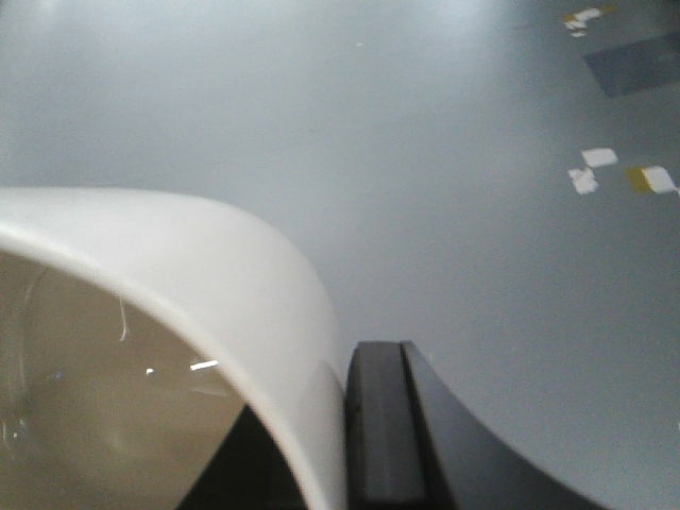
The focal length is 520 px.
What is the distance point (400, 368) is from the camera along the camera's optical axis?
0.109 metres

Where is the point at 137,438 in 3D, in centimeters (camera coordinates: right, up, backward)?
(-6.2, -6.1, -16.2)

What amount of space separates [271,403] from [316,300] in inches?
2.05

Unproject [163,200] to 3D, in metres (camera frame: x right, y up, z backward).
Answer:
(-0.040, 0.009, -0.121)

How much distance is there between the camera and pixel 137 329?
0.525 ft

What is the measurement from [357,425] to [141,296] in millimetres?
44

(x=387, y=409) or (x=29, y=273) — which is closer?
(x=387, y=409)

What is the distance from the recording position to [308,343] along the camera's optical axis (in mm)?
106

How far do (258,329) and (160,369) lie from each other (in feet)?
0.272

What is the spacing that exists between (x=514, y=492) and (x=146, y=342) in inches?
4.82

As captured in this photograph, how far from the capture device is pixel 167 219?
0.105m

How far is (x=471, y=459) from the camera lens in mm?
77

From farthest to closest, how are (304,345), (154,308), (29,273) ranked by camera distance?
(29,273) → (304,345) → (154,308)

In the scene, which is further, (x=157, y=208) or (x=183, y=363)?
(x=183, y=363)

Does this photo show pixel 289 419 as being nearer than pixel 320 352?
Yes

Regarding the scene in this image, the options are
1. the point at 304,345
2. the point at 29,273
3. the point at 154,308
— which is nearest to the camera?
the point at 154,308

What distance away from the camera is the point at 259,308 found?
9.7cm

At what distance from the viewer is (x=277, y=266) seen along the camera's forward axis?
11.9cm

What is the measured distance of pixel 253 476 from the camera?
8.2 centimetres

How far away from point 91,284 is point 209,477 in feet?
0.311

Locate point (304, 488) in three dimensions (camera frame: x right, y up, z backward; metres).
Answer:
(-0.005, -0.035, -0.075)

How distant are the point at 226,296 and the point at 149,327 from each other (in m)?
0.079

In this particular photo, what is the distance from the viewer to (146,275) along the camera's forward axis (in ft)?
0.265
